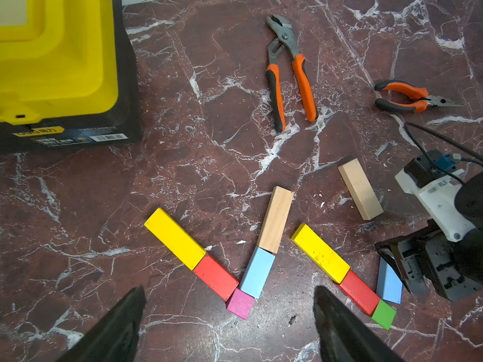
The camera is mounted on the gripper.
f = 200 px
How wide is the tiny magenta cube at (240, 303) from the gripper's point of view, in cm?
approx. 3.2 cm
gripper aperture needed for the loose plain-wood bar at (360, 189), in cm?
approx. 3.5 cm
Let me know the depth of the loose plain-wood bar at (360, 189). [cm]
approx. 32.4 cm
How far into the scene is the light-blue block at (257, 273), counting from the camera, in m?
approx. 0.289 m
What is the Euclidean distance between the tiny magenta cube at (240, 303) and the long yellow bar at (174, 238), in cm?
approx. 12.4 cm
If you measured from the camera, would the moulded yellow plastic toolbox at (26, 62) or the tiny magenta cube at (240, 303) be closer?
the moulded yellow plastic toolbox
